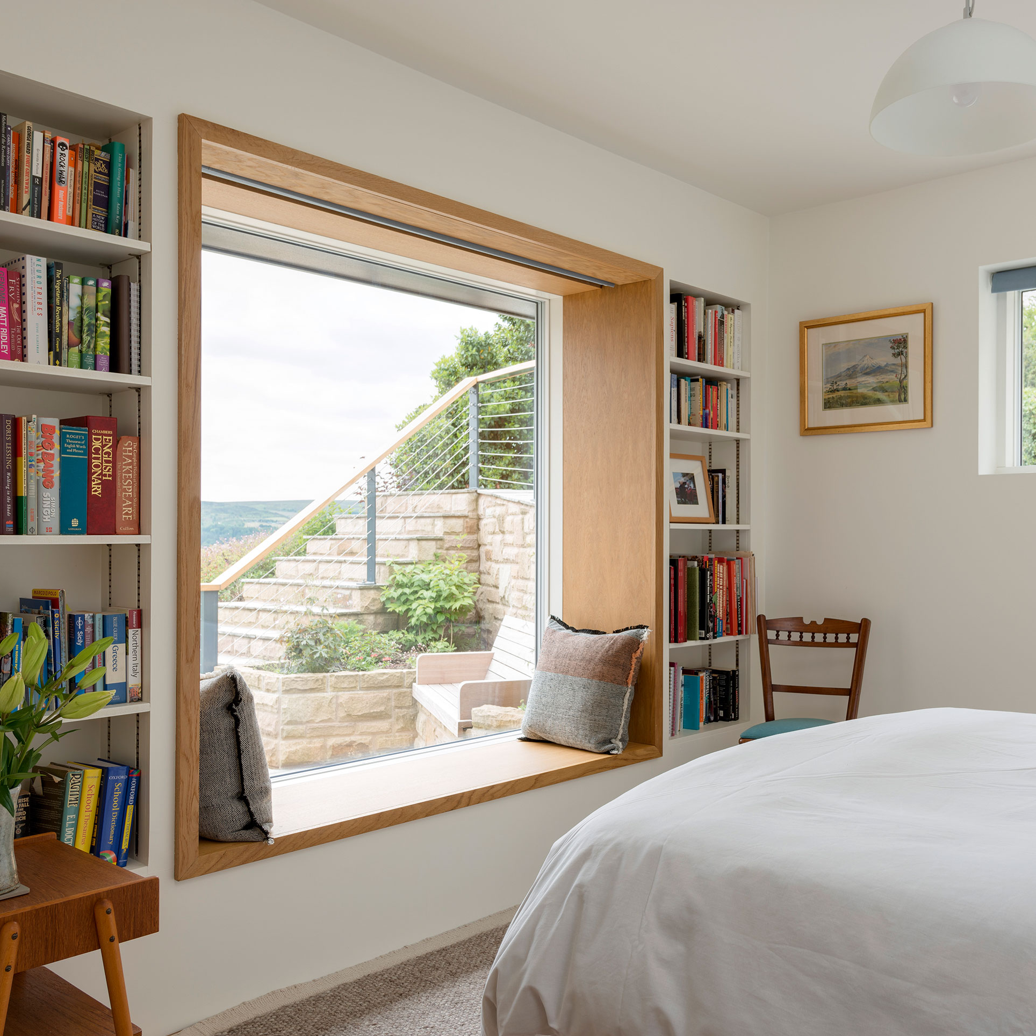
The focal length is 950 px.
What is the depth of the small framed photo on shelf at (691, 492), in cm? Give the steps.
Opposite edges: (693, 454), (693, 522)
Physical span ≈ 27.4 cm
Span in pixels = 522 - 454 = 68 px
Depth = focal length · physical span / span in pixels = 950 · 27.4 / 68 = 382.8 cm
